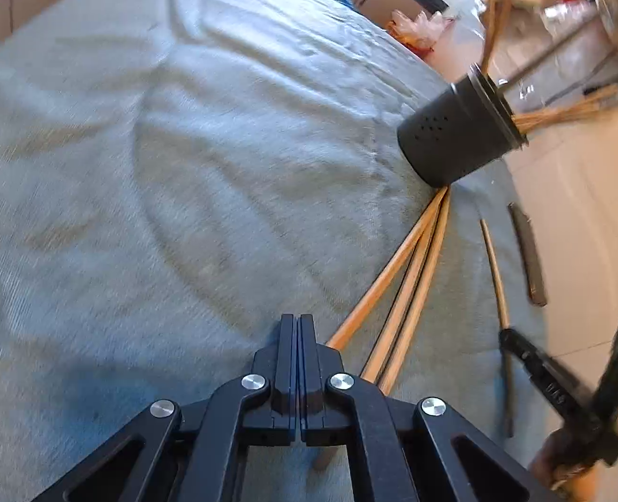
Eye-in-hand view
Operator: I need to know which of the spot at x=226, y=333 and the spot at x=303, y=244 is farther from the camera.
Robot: spot at x=303, y=244
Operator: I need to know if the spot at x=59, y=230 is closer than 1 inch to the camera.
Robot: no
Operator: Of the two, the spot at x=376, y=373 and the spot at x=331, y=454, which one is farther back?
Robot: spot at x=376, y=373
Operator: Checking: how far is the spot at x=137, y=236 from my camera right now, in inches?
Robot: 4
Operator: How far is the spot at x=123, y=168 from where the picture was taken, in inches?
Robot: 4
